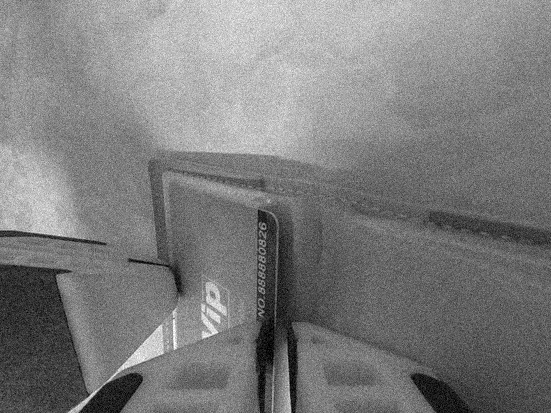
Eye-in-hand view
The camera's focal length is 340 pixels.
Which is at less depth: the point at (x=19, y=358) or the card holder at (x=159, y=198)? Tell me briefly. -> Looks like the point at (x=19, y=358).
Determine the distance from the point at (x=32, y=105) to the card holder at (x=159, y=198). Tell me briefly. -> Around 125 mm, point to point.
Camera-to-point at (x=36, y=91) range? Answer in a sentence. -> I'd estimate 183 mm.
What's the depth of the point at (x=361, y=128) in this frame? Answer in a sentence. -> It's roughly 76 mm from the lens.
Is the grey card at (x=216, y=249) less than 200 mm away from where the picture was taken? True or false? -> True
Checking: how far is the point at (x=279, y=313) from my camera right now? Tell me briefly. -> Roughly 94 mm.
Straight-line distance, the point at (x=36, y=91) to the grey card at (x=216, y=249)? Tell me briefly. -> About 157 mm apart.
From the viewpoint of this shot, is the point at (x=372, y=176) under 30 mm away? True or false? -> False
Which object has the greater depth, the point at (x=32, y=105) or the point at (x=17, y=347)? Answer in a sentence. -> I think the point at (x=32, y=105).
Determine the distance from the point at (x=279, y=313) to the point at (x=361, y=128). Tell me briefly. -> About 54 mm.
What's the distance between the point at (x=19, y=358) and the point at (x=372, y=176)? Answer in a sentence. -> It comes to 102 mm.
